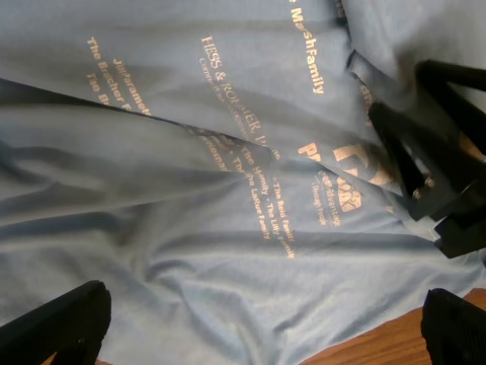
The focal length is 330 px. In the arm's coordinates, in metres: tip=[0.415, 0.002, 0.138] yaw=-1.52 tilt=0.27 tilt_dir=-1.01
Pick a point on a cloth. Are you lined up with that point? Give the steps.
Cloth: at (162, 170)
Where the gripper would land: (218, 166)
Offset right in the image ≈ -0.037 m
Offset up in the image ≈ -0.001 m
Image right, in the arm's axes = (cos(yaw), sin(yaw)) = (cos(-1.52), sin(-1.52)) = (0.051, -0.999)
Image up, in the arm's axes = (-sin(yaw), cos(yaw)) = (0.999, 0.051)
Move = offset right · image right + offset up · image up = -0.037 · (0.051, -0.999) + (-0.001) · (0.999, 0.051) = (-0.003, 0.037) m
Target = tip + move = (0.415, 0.002) + (-0.003, 0.037) = (0.412, 0.039) m
Length of the move = √((-0.003)² + 0.037²) = 0.037 m
Lined up (within 0.02 m)? 0.037 ≥ 0.02, so no
